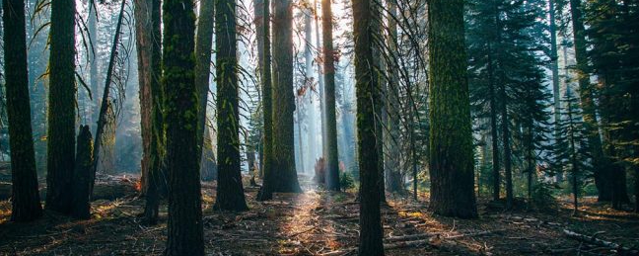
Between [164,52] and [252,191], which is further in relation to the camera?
[252,191]

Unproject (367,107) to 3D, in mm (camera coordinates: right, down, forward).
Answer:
(652, -284, 5135)

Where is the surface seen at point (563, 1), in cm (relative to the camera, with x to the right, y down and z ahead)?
(1149, -595, 1775)

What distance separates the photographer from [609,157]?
42.8 feet

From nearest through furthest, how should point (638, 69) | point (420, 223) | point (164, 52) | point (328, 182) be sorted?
1. point (164, 52)
2. point (420, 223)
3. point (638, 69)
4. point (328, 182)

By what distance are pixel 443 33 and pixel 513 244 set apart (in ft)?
16.7

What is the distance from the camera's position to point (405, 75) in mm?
4741

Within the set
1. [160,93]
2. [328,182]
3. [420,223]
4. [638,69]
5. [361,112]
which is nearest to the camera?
[361,112]

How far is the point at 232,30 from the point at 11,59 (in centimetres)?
484

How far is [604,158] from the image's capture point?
14.2 meters

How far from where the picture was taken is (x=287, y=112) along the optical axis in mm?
13924

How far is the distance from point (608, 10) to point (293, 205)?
1187 centimetres

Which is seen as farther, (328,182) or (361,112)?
(328,182)

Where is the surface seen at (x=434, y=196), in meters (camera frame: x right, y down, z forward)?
(2.94, 1.74, 9.69)

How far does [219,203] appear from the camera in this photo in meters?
9.60

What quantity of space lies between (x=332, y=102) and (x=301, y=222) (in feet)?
21.4

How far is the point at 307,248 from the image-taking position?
6220mm

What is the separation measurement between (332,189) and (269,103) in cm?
744

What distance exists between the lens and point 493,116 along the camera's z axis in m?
13.8

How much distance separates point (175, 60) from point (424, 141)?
14.1 meters

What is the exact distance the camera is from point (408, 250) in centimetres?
630

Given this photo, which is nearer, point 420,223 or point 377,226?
point 377,226

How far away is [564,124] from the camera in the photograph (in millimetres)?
12933
